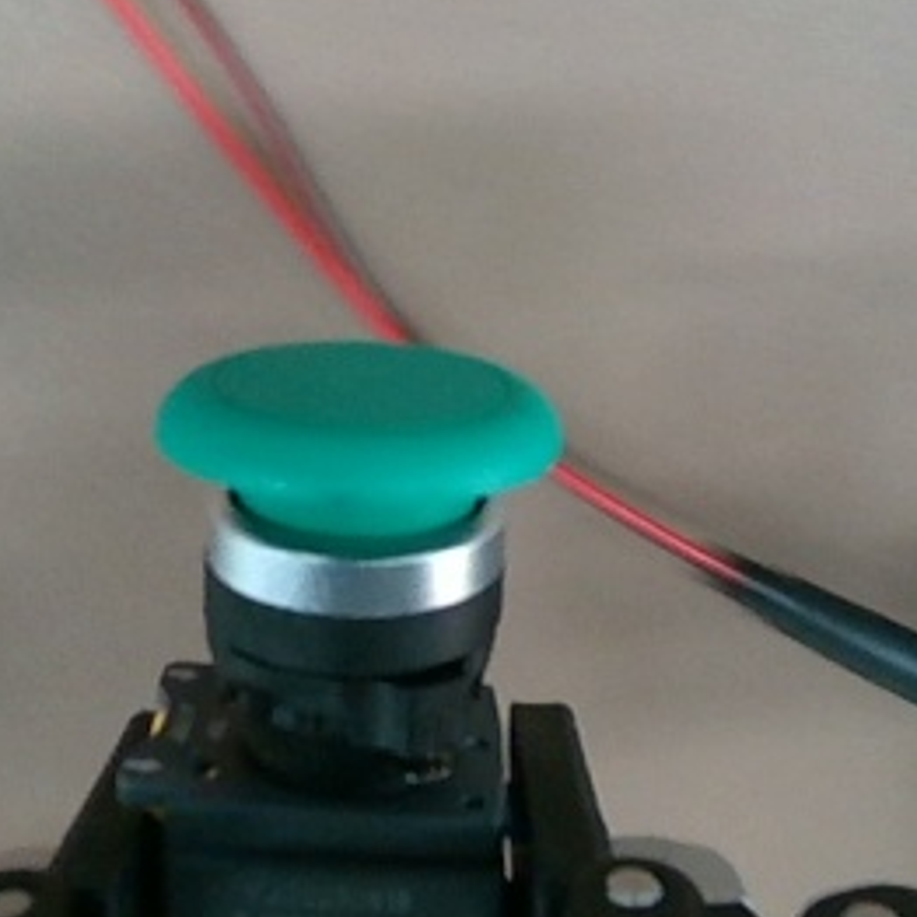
How wide does the green-capped button located at (x=351, y=446) measure? (in mm)
Answer: 37
